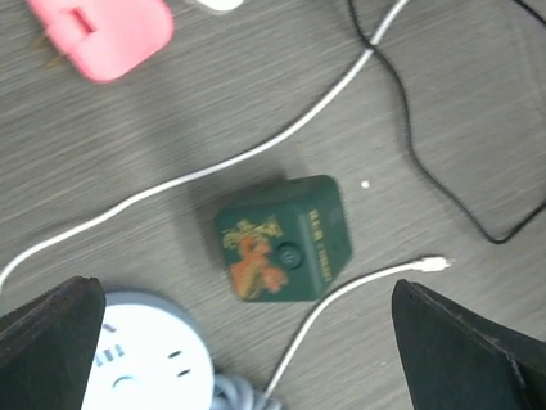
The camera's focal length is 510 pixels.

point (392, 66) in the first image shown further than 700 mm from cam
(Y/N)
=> N
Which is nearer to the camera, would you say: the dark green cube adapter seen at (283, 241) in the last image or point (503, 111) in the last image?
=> the dark green cube adapter seen at (283, 241) in the last image
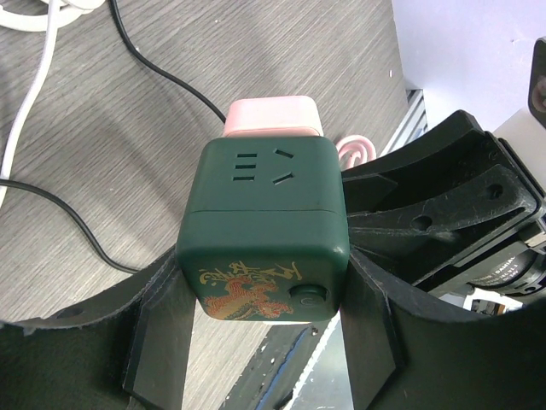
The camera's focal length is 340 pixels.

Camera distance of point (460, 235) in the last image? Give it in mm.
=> 160 mm
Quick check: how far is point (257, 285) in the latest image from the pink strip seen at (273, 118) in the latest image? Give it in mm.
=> 71 mm
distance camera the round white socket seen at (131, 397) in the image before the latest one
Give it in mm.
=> 279 mm
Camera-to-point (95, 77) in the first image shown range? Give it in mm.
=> 266 mm
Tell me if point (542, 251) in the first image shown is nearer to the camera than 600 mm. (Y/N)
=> Y
